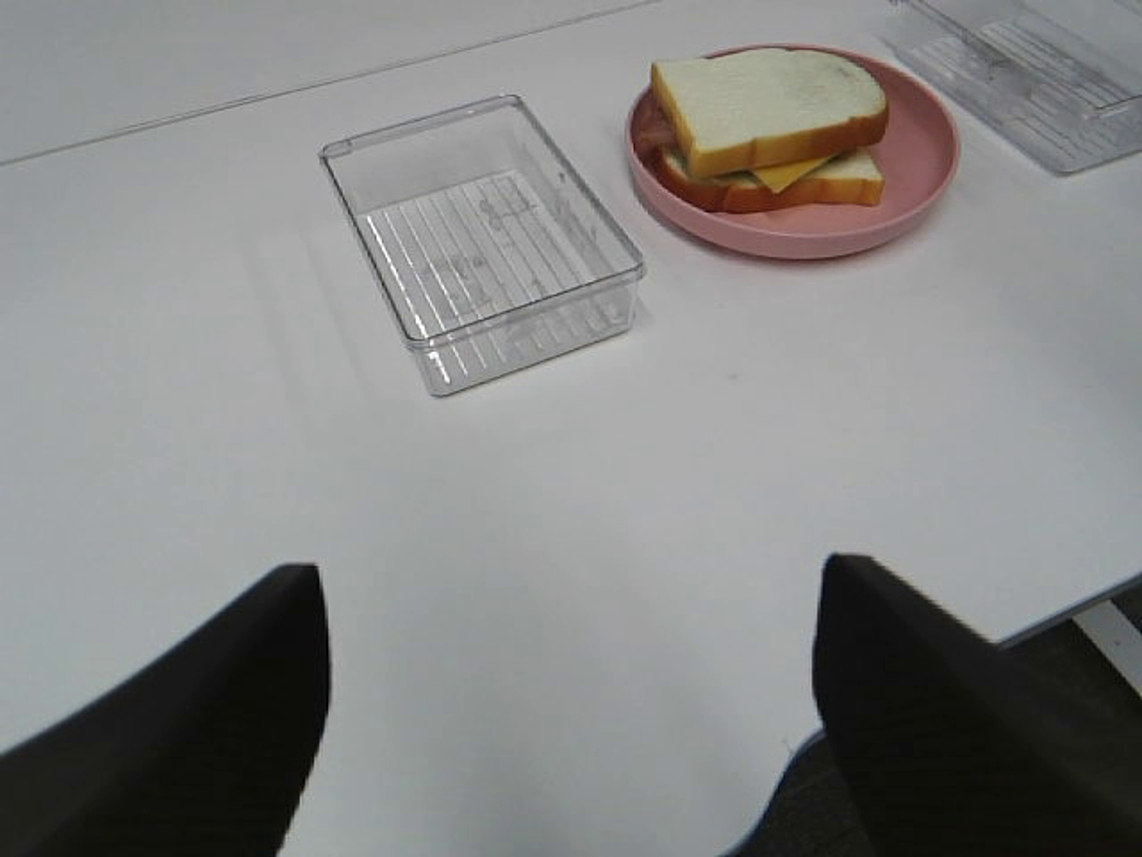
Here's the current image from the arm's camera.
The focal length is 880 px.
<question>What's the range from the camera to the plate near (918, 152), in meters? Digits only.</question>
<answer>0.574</answer>
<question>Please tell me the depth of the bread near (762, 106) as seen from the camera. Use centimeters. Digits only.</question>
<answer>54.4</answer>
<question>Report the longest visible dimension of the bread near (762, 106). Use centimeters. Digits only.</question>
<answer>13.5</answer>
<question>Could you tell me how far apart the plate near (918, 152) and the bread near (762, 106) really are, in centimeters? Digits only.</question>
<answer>11.3</answer>
